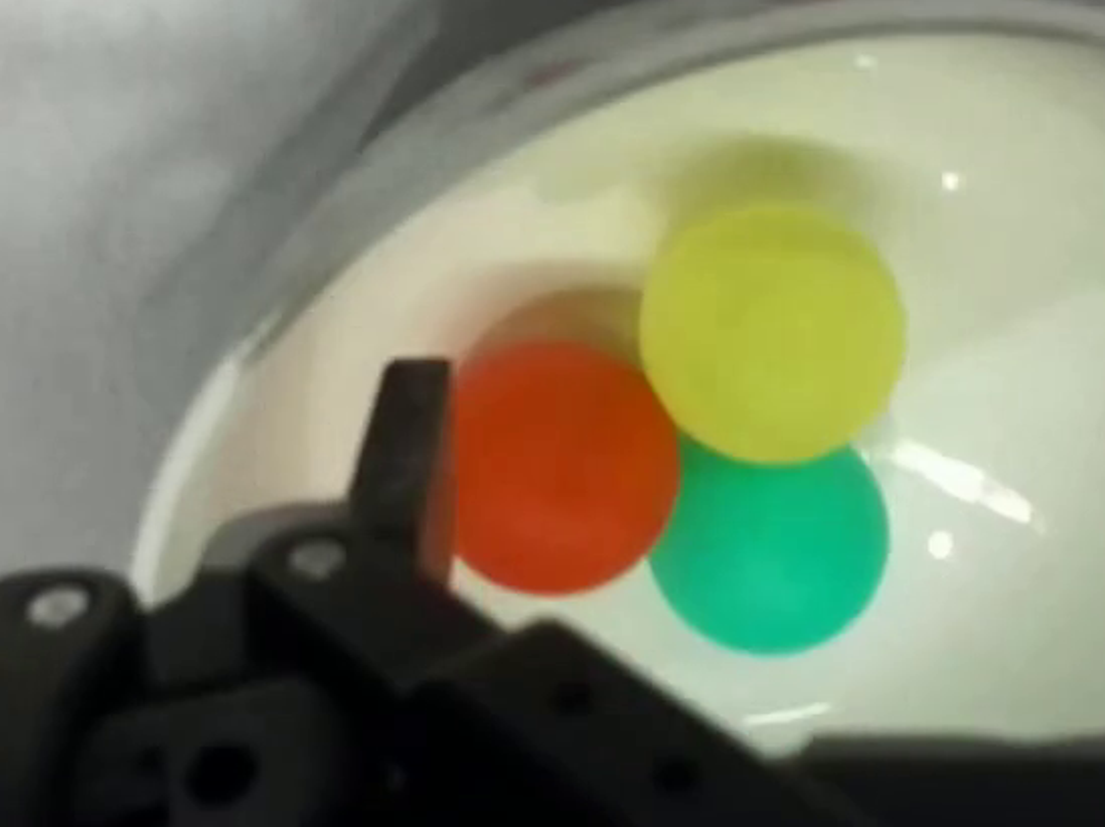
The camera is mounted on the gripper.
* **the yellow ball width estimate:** 1.6 inches.
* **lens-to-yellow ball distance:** 8.6 inches.
